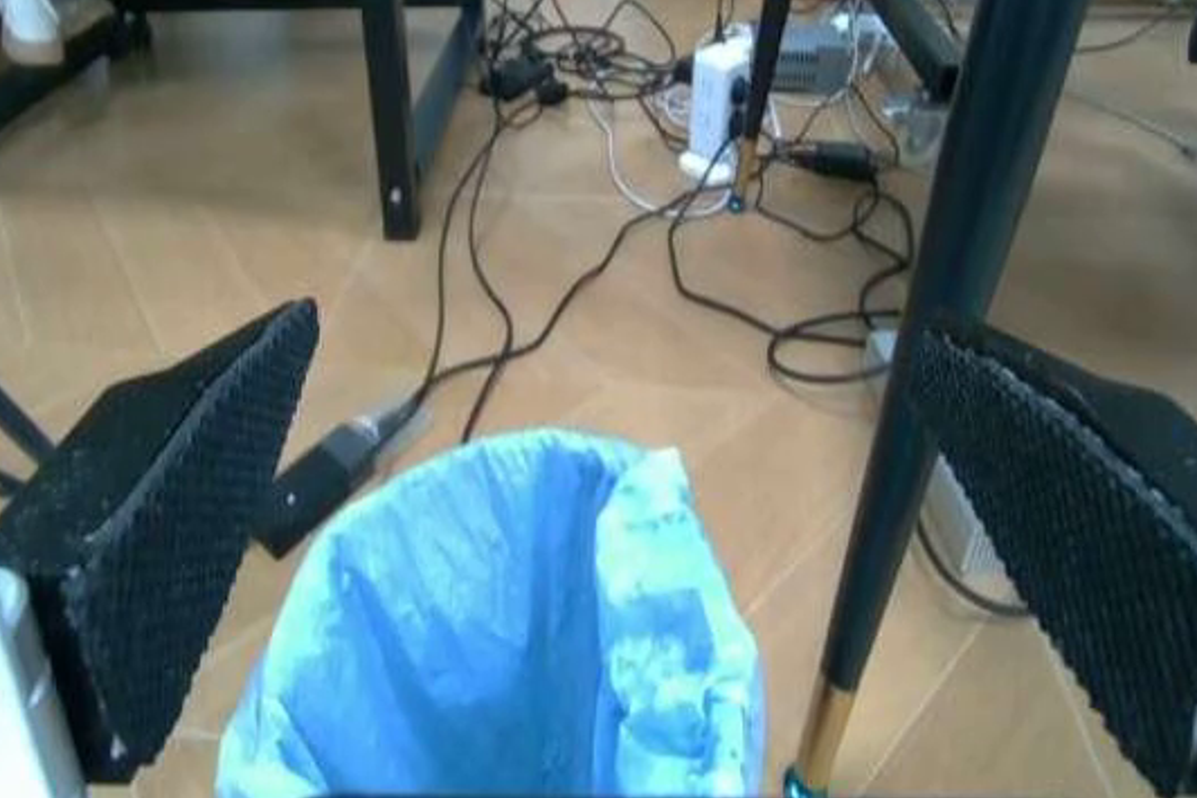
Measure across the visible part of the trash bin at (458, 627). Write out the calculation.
True size ≈ 22.2 cm
Opposite edges: (267, 643), (734, 606)
Size in pixels = √((734 − 267)² + (643 − 606)²) = 468 px
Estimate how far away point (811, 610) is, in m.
0.664
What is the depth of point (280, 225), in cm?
117.3
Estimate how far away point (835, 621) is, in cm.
48.8
